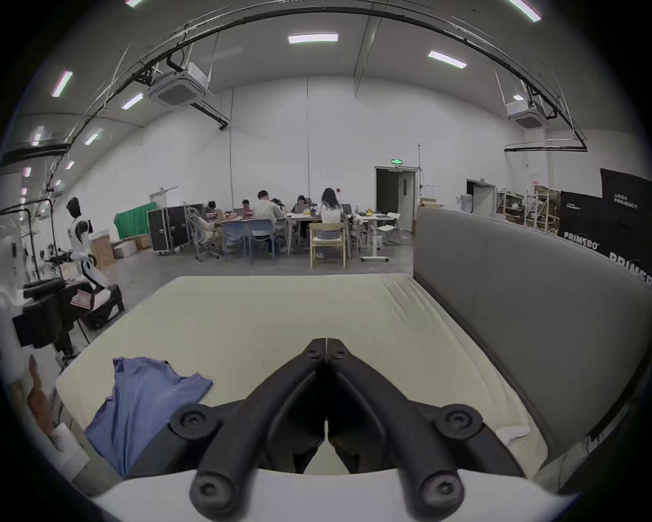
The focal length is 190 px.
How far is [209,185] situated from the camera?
214.09 inches

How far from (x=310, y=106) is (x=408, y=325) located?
6.534 metres

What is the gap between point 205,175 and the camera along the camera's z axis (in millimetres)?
5328

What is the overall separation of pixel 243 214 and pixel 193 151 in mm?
4126

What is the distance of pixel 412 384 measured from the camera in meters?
0.505

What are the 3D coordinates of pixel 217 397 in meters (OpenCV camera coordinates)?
(-0.346, 0.433, 0.455)

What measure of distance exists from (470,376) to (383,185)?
6.759 meters

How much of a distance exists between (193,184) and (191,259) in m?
3.494

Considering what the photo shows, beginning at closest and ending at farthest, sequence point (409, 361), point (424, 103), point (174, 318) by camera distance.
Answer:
point (409, 361), point (174, 318), point (424, 103)

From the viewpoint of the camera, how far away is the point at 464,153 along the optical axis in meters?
5.165

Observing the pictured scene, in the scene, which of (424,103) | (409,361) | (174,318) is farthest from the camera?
(424,103)

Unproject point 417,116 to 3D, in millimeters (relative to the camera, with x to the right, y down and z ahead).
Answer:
(3061, -4857, 4822)

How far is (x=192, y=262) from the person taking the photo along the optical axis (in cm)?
357.1

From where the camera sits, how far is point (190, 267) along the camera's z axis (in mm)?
3223

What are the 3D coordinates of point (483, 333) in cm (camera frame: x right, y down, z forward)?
(64.6, 29.4, 58.4)

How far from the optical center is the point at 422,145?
16.962ft

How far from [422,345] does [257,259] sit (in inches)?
133.74

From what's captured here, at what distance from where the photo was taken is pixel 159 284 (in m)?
2.412

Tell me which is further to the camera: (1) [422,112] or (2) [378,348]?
(1) [422,112]

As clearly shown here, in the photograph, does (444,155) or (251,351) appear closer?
(251,351)

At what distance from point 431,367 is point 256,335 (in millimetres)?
718

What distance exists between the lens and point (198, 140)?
489.4 centimetres
